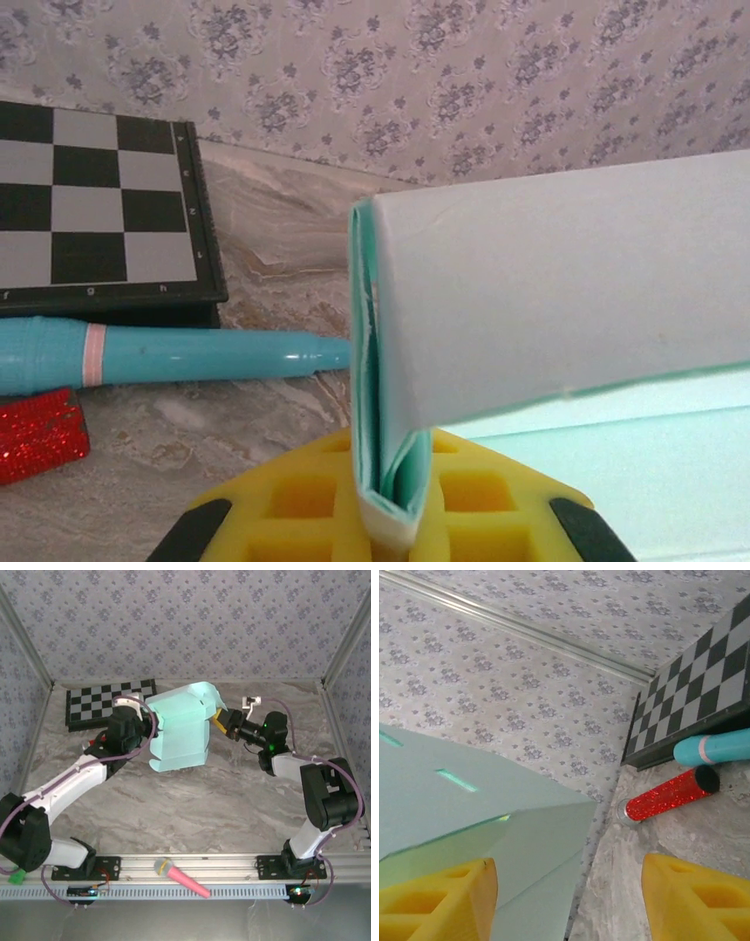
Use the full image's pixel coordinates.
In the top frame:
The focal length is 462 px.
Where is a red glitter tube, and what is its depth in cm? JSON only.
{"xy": [41, 436], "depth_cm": 22.5}
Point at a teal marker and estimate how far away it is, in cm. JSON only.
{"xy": [176, 354], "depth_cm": 27.9}
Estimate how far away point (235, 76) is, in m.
0.417
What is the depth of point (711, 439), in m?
0.133
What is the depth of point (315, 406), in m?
0.331
